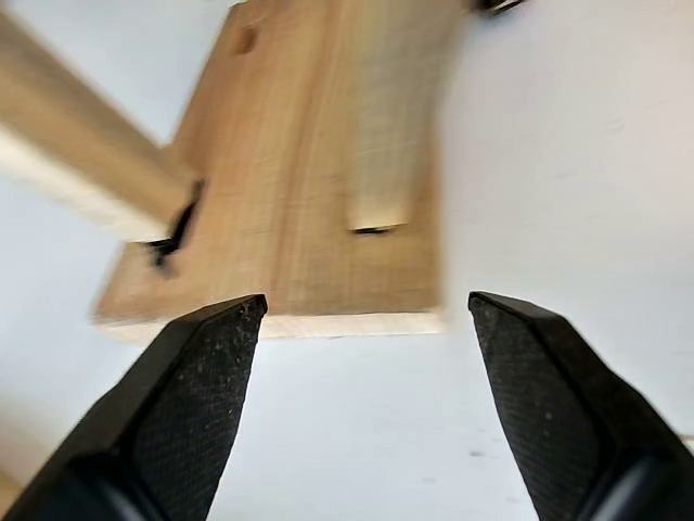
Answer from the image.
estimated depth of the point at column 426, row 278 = 4.7 in
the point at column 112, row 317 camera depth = 6.0 in
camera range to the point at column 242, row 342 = 3.4 in
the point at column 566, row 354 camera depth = 2.4 in
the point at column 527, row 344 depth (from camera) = 2.7 in
